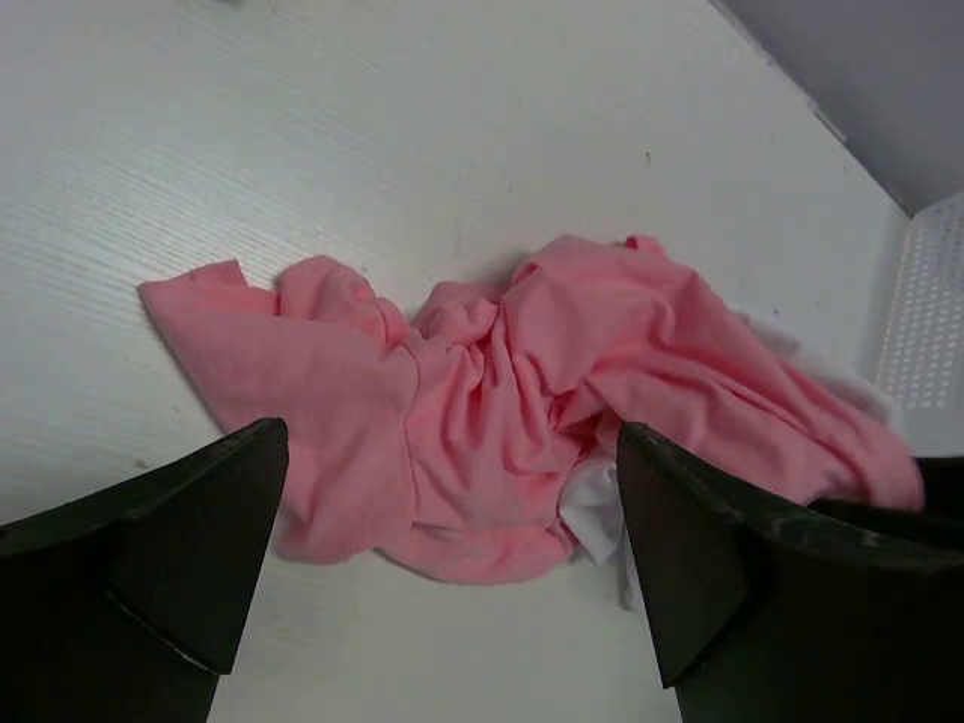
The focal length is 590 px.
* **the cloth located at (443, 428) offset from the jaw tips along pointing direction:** 3.4 in.
